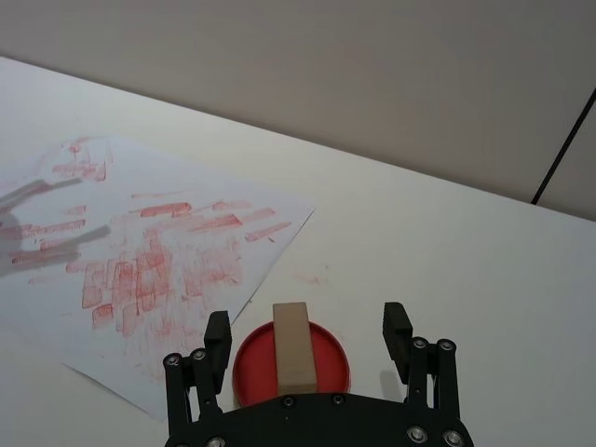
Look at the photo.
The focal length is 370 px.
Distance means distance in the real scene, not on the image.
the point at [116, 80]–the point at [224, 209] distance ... 319 mm.
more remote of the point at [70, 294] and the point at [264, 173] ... The point at [264, 173].
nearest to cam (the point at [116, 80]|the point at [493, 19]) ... The point at [493, 19].
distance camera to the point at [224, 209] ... 320 mm.
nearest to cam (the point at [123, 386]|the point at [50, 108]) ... The point at [123, 386].
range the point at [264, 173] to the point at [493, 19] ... 229 mm.
